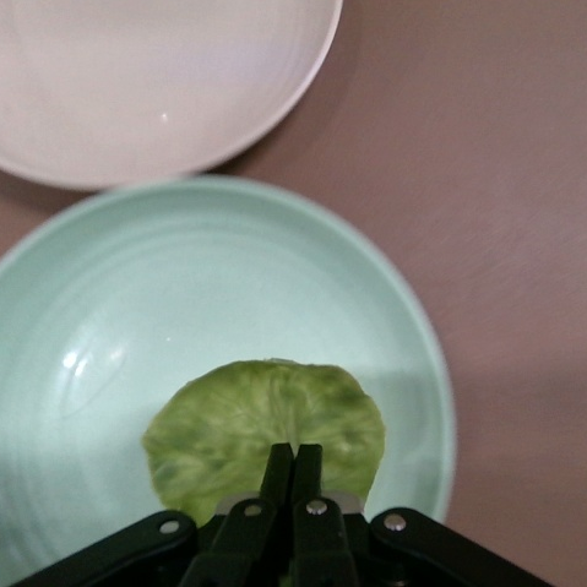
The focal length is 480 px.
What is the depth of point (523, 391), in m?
0.21
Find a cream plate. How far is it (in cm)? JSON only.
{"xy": [129, 71], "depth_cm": 21.8}
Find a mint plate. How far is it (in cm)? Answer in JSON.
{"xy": [178, 293], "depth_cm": 20.6}
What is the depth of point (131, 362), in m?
0.20
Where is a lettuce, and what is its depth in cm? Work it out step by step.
Pixel: (239, 429)
Edge pixels: (145, 453), (383, 421)
Apparent size = √((383 − 145)² + (453 − 421)²) = 240 px
Physical size ≈ 7.9 cm
Depth = focal length × physical size / apparent size = 480 × 7.9 / 240 = 15.8 cm
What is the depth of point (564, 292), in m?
0.22
